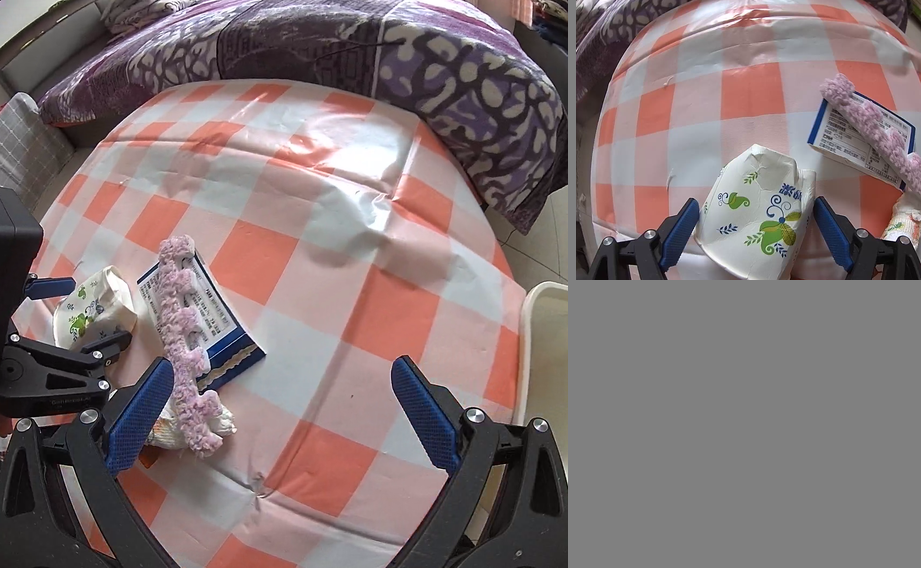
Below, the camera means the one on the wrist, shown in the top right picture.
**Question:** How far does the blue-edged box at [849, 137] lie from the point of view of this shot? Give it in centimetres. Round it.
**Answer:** around 10 cm

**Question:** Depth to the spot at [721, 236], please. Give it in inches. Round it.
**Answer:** around 3 in

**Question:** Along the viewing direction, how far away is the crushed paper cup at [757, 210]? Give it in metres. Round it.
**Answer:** around 0.09 m

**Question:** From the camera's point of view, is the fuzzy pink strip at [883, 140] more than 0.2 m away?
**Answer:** no

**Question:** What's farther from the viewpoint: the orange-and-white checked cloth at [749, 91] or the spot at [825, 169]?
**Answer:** the orange-and-white checked cloth at [749, 91]

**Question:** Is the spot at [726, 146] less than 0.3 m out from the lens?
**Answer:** yes

